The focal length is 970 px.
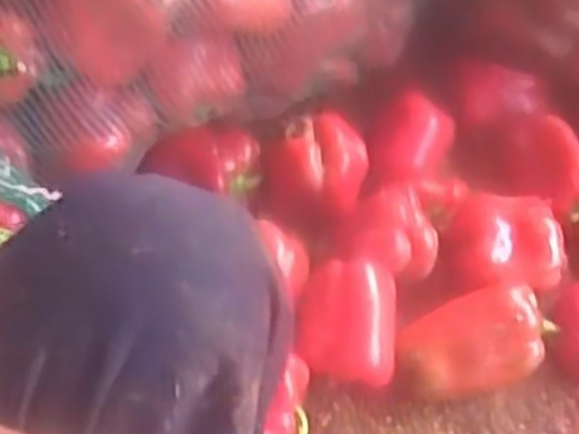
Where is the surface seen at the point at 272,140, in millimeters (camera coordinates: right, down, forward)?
(-17, -76, 965)

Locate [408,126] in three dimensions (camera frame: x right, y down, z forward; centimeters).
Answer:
(11.6, -8.8, 94.6)

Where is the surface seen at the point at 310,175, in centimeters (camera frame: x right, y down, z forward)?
(2.0, -4.0, 93.9)

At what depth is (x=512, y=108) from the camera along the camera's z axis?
40.33 inches

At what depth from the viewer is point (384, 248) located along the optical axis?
2.719ft

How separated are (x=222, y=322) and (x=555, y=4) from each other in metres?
0.70

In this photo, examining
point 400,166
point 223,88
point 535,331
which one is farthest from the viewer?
point 400,166

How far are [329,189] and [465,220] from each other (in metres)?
0.15

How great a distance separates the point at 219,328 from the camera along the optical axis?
368mm

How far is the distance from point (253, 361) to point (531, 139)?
0.65 m

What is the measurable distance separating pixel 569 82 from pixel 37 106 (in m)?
0.53

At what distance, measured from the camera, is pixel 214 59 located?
2.711ft

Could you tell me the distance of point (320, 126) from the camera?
944 millimetres

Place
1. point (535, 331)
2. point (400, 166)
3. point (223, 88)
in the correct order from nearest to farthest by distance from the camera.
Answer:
1. point (535, 331)
2. point (223, 88)
3. point (400, 166)

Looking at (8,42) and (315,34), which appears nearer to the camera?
(8,42)

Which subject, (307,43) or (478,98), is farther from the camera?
(478,98)

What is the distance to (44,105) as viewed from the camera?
81.5cm

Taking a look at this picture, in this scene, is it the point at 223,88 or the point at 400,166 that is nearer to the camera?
the point at 223,88

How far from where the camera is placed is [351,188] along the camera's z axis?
3.081 ft

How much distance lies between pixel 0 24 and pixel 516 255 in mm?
463

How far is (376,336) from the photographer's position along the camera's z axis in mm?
767

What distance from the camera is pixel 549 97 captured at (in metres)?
1.01

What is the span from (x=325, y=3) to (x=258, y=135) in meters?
0.16
